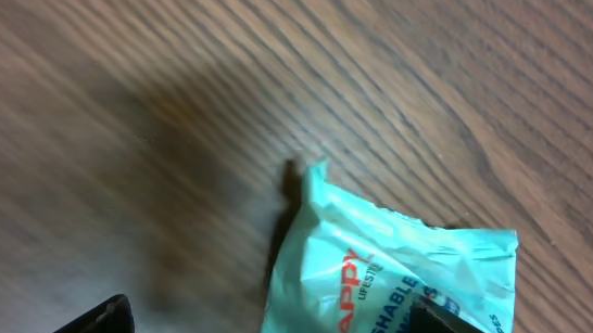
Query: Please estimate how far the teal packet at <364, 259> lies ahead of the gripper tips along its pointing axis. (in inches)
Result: roughly 0.5 inches
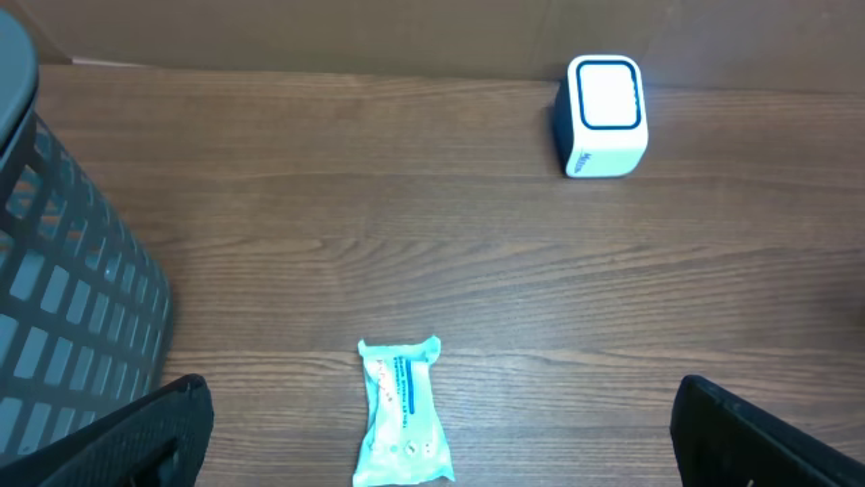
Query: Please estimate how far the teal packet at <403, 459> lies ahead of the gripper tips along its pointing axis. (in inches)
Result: roughly 7.3 inches
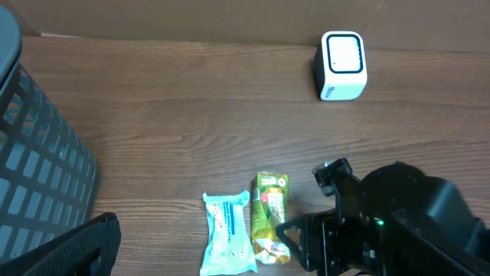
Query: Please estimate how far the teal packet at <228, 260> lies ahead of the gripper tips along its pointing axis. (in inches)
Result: roughly 7.0 inches
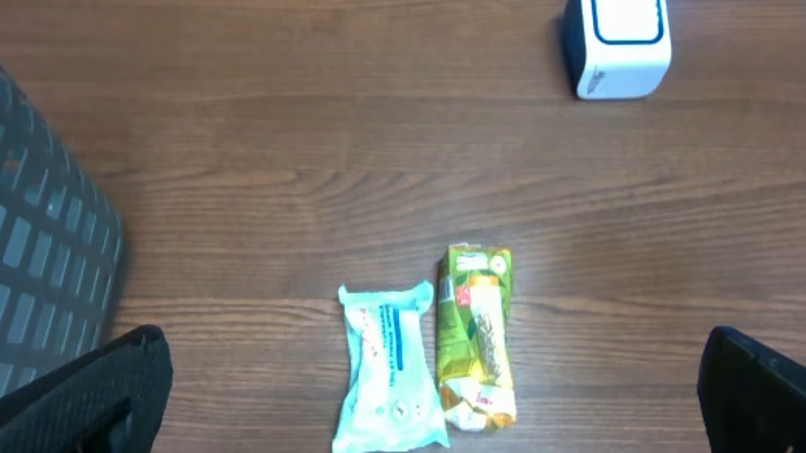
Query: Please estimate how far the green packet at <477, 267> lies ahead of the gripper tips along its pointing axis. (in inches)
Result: roughly 10.1 inches
